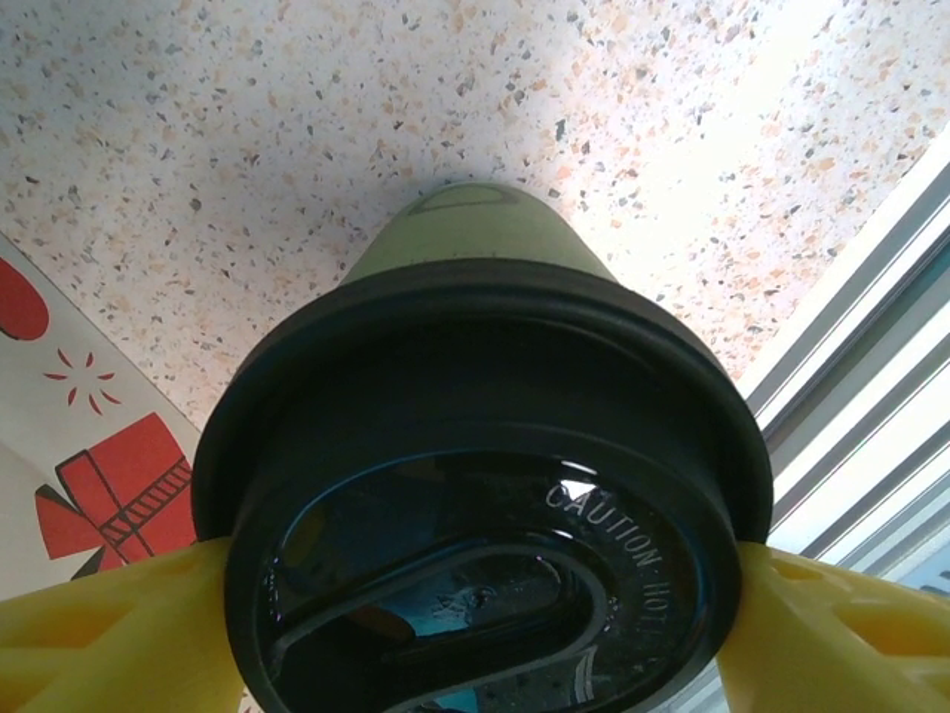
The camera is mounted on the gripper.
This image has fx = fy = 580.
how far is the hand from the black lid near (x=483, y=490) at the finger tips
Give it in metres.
around 0.028 m

